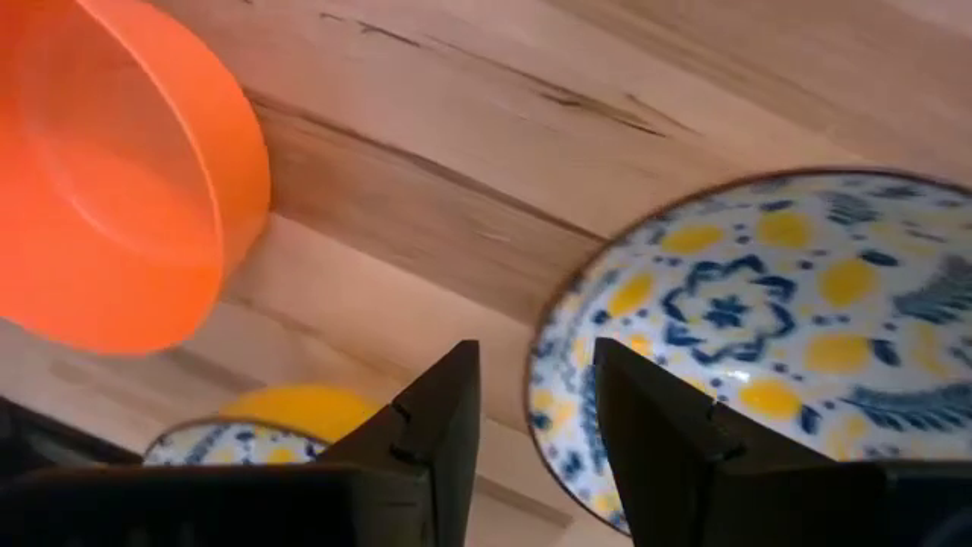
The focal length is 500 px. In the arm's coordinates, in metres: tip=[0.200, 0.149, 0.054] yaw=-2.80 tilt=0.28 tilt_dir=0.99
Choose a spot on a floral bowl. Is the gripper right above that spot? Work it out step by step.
Floral bowl: at (760, 321)
Spot straight below the gripper: (573, 231)
Gap right in the image ~ 0.064 m
Gap up in the image ~ -0.024 m
Image right, in the arm's axes = (cos(yaw), sin(yaw)) = (cos(-2.80), sin(-2.80)) = (-0.942, -0.335)
Image up, in the arm's axes = (-sin(yaw), cos(yaw)) = (0.335, -0.942)
Move = gap right * image right + gap up * image up = 0.064 * (-0.942, -0.335) + (-0.024) * (0.335, -0.942) = (-0.068, 0.001) m
New position = tip + move = (0.200, 0.149) + (-0.068, 0.001) = (0.132, 0.150) m
Distance to move = sqrt((-0.068)**2 + 0.001**2) = 0.068 m
Lined up (within 0.02 m)? 0.068 >= 0.02, so no
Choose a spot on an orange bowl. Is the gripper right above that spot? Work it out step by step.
Orange bowl: at (123, 169)
Spot straight below the gripper: (573, 231)
Gap right in the image ~ -0.167 m
Gap up in the image ~ 0.012 m
Image right, in the arm's axes = (cos(yaw), sin(yaw)) = (cos(-2.80), sin(-2.80)) = (-0.942, -0.335)
Image up, in the arm's axes = (-sin(yaw), cos(yaw)) = (0.335, -0.942)
Move = gap right * image right + gap up * image up = -0.167 * (-0.942, -0.335) + 0.012 * (0.335, -0.942) = (0.161, 0.045) m
New position = tip + move = (0.200, 0.149) + (0.161, 0.045) = (0.361, 0.194) m
Distance to move = sqrt(0.161**2 + 0.045**2) = 0.167 m
Lined up (within 0.02 m)? 0.167 >= 0.02, so no
